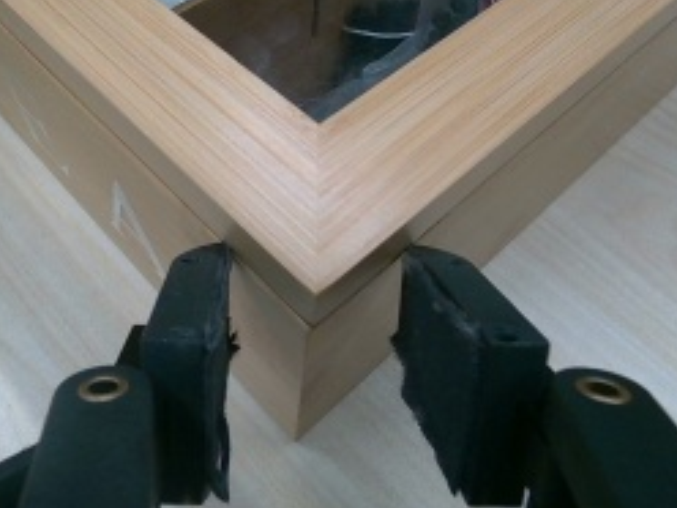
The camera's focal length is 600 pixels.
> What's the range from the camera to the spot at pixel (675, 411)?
7.0 inches.
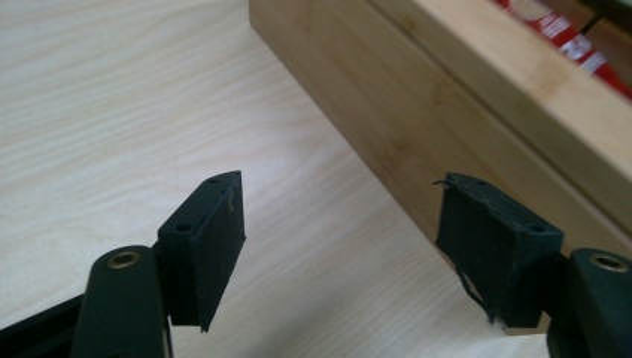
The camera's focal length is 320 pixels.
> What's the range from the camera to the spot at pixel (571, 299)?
2.4 inches.
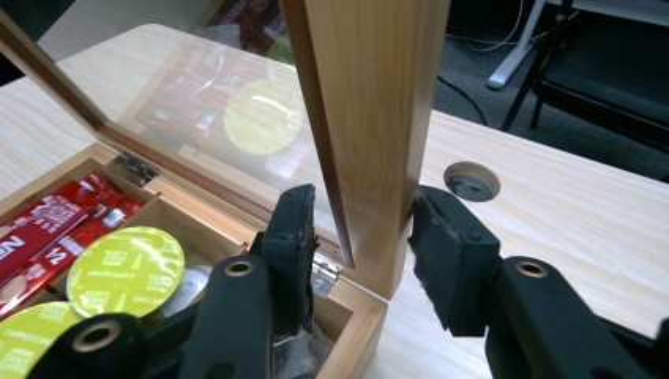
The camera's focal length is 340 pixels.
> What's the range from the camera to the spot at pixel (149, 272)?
7.0 inches.
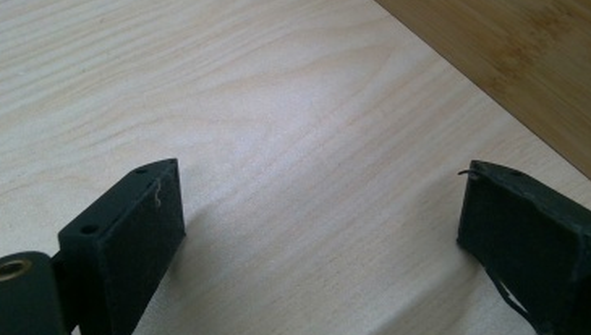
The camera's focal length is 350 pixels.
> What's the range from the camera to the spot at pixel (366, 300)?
3.7 inches.
